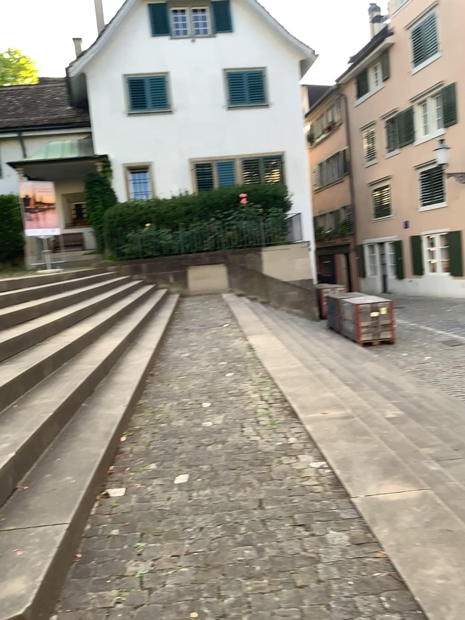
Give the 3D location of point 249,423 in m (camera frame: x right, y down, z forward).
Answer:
(0.12, 0.78, 3.34)

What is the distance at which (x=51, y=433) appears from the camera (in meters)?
2.81

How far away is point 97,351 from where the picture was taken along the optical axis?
4.78 m

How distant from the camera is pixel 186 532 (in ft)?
6.90

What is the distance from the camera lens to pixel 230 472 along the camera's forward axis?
8.63ft

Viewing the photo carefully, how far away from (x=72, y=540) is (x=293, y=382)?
2.56 m

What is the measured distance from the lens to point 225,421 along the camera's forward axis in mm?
3420

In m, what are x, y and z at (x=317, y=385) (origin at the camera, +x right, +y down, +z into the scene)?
(0.68, 0.65, 4.12)

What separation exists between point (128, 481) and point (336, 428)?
1.28 metres

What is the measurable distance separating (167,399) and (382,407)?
5.33 feet

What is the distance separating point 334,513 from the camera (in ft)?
7.07

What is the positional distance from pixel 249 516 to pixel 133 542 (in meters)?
0.49

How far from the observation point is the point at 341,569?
179 centimetres

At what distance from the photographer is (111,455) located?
2730mm

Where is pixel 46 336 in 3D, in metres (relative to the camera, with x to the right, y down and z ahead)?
(-1.67, 0.30, 4.68)

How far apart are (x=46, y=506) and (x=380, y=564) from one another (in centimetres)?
132

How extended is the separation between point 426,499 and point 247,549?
2.71 ft

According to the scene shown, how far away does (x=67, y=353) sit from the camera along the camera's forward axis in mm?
4418
